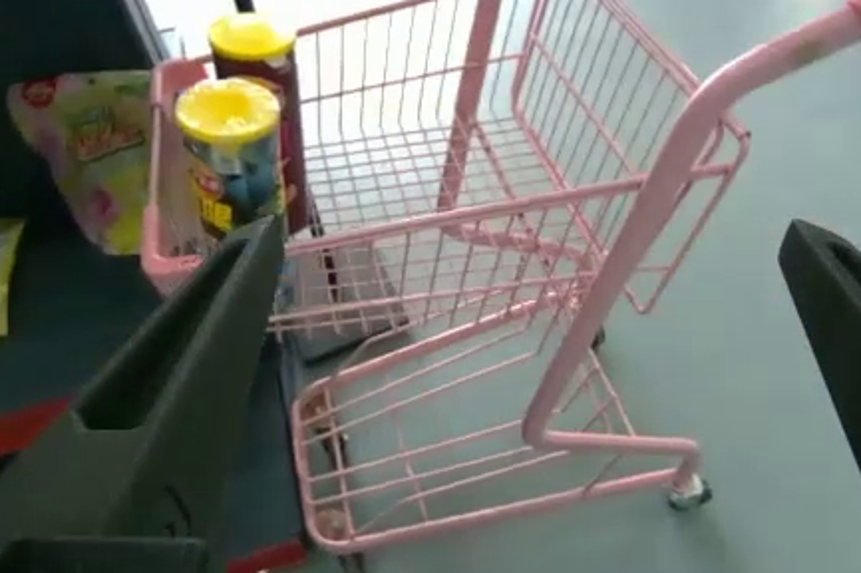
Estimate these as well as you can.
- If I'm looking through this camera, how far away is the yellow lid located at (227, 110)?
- 433 mm
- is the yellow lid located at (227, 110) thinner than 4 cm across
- No
